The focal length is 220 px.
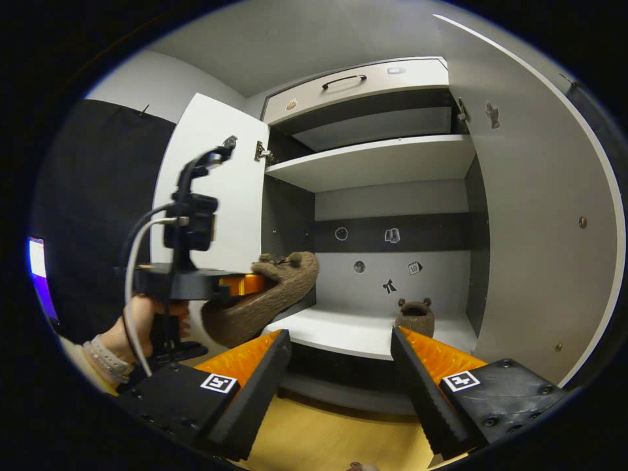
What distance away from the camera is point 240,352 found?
106 mm

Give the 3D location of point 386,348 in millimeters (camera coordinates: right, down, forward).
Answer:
(142, 262, 345)

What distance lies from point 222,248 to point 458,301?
2.083ft

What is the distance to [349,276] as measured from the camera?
654mm

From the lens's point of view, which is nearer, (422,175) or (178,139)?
(178,139)

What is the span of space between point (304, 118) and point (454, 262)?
2.021 ft

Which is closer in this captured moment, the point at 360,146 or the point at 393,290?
the point at 360,146

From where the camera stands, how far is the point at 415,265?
0.55m

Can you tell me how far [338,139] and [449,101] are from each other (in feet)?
1.27

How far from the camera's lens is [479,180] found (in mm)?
322

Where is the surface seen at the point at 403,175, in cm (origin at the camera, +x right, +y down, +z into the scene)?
(24.3, -19.1, 51.3)

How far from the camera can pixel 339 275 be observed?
673 mm

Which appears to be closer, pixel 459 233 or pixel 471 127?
pixel 471 127

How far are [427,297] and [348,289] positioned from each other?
255mm

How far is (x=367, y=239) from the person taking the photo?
63.1 cm

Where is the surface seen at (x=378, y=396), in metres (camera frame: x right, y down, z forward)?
(0.141, 0.447, 0.341)

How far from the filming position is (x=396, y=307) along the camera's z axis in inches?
22.28

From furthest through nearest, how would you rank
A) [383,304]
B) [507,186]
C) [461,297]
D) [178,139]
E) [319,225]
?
[319,225], [383,304], [461,297], [178,139], [507,186]

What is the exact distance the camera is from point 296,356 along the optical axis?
1.869 ft

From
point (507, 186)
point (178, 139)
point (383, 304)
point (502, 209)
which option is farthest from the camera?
point (383, 304)

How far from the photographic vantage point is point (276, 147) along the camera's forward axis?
20.87 inches

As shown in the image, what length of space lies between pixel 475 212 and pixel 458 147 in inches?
7.81

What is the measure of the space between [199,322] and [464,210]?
2.373 ft
